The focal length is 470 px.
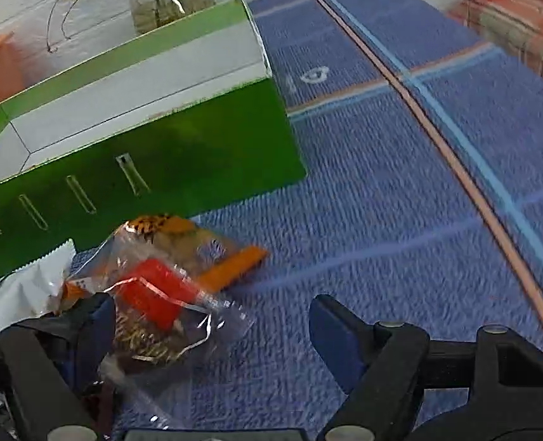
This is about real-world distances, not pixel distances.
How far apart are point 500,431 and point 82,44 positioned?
0.766 metres

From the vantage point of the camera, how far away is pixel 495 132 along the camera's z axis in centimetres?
25.4

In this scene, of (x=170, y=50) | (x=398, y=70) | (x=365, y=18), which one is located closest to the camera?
(x=398, y=70)

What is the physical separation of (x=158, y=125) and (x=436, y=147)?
0.158m

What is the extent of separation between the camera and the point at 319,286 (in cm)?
21.7

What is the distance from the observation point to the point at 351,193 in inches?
10.13

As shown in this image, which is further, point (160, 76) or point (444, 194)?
point (160, 76)

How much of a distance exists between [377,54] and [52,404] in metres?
0.378

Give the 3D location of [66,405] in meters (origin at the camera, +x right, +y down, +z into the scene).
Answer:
(-0.030, 0.029, 0.063)

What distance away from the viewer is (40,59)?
680 millimetres

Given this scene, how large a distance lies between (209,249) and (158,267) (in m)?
0.041

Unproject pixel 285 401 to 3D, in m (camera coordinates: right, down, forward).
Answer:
(0.007, 0.072, 0.178)

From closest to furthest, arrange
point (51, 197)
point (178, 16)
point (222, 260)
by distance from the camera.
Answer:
point (222, 260)
point (51, 197)
point (178, 16)

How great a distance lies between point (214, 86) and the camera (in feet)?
1.409

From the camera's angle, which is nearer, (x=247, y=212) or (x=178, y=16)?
(x=247, y=212)

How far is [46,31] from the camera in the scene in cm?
65.2

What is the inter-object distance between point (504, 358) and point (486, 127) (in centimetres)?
21.3

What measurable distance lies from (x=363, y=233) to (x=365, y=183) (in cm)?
3.9

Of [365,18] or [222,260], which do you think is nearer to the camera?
[222,260]

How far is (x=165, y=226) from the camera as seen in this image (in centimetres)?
21.1

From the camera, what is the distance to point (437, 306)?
18.8 cm

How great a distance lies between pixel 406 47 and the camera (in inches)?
14.65

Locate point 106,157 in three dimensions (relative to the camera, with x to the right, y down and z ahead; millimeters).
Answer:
(-92, -35, 253)
